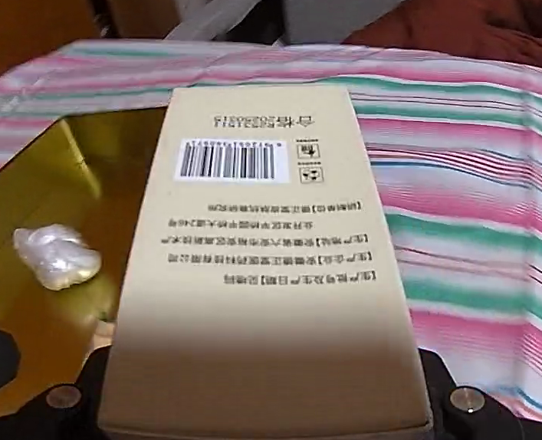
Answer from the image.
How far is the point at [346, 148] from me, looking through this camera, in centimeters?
11.1 centimeters.

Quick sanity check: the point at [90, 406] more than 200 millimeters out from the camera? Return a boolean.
false

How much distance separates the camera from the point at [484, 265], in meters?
Depth: 0.235 meters.

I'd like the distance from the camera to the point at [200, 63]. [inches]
Approximately 21.5 inches.

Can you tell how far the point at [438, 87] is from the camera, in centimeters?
38.5 centimeters or so.

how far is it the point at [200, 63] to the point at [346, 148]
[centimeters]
Roughly 47.9 centimeters.

